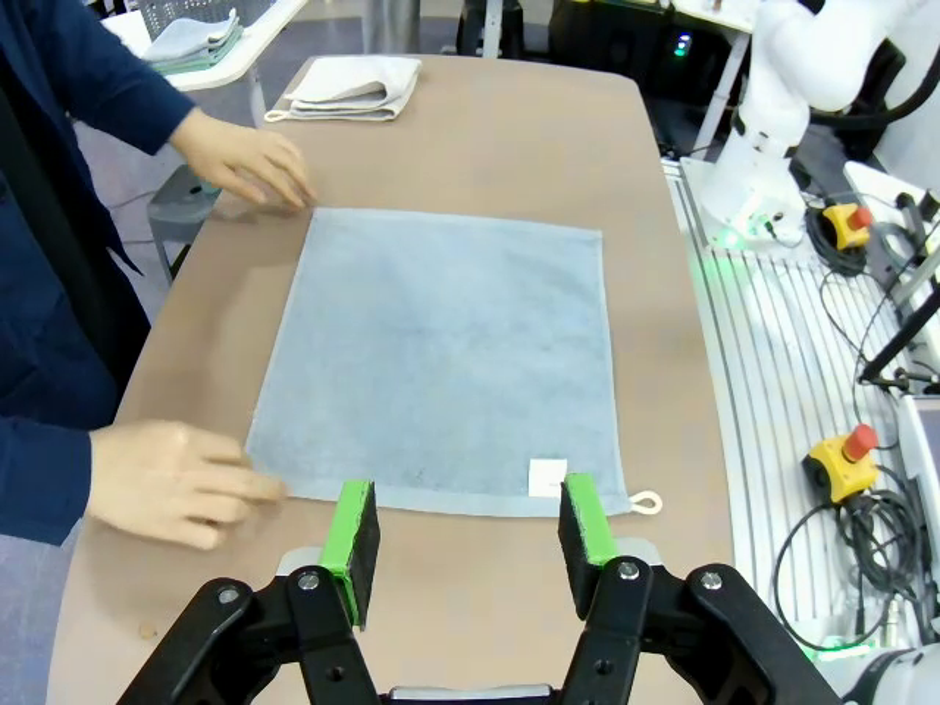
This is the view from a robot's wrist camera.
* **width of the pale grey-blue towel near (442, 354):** 33.1 cm
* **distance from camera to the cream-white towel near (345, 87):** 73.3 cm
